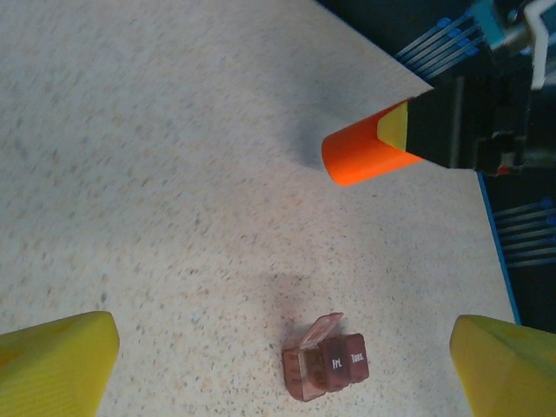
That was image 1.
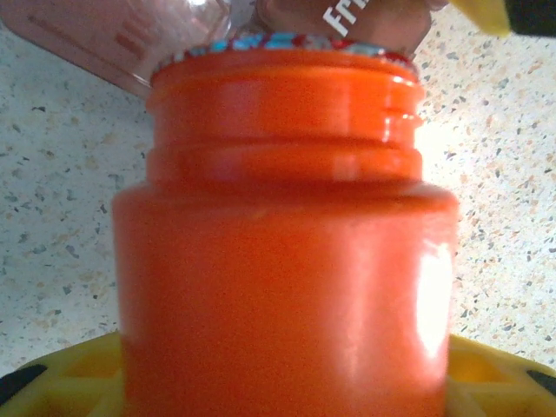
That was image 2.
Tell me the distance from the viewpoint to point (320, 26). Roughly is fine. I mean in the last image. 79mm.
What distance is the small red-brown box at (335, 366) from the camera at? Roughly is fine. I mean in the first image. 284mm.
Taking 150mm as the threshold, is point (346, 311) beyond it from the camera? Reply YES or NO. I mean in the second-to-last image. YES.
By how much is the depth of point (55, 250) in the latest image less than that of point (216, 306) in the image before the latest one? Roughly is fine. 152mm.
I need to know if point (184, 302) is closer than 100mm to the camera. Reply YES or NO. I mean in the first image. NO.
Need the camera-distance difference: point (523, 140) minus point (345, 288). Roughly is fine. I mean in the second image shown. 78mm.
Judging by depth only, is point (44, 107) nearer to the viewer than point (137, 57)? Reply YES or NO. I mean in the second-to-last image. YES.
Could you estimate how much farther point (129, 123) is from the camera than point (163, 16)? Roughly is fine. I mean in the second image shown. 38mm.
